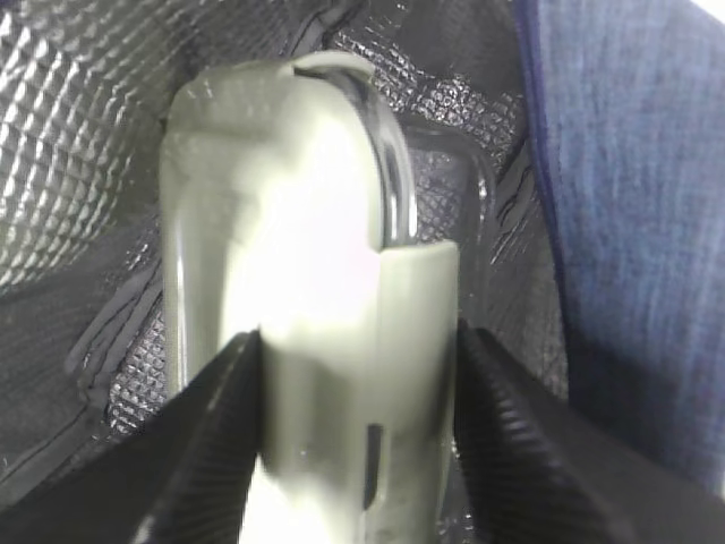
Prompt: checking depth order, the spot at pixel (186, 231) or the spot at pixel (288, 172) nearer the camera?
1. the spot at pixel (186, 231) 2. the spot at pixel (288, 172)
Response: 2.

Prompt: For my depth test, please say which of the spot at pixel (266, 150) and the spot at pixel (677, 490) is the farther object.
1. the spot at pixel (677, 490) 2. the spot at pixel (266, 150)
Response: 2.

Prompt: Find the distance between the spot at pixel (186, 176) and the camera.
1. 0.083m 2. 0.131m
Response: 2.

